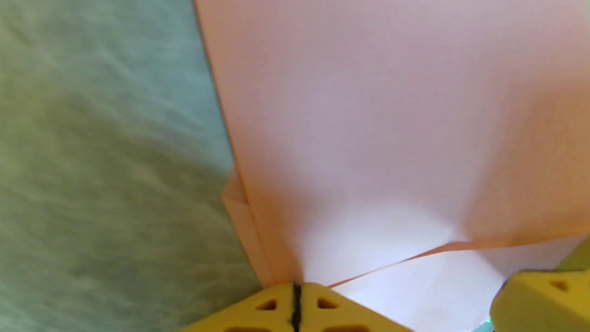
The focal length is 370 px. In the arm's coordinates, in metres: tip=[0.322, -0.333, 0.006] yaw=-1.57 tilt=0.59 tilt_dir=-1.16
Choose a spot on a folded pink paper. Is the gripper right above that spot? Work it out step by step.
Folded pink paper: pixel (384, 36)
Spot straight below the gripper: (265, 280)
Gap right in the image: about 0.024 m
Gap up in the image: about 0.065 m
Image right, in the arm's axes = (cos(yaw), sin(yaw)) = (cos(-1.57), sin(-1.57)) = (0.001, -1.000)
Image up, in the arm's axes = (-sin(yaw), cos(yaw)) = (1.000, 0.001)
Move = gap right * image right + gap up * image up = 0.024 * (0.001, -1.000) + 0.065 * (1.000, 0.001) = (0.065, -0.024) m
Goal = tip + move = (0.322, -0.333) + (0.065, -0.024) = (0.387, -0.357) m
Length of the move = sqrt(0.065^2 + (-0.024)^2) = 0.069 m
Lined up (within 0.02 m)? 0.069 >= 0.02, so no
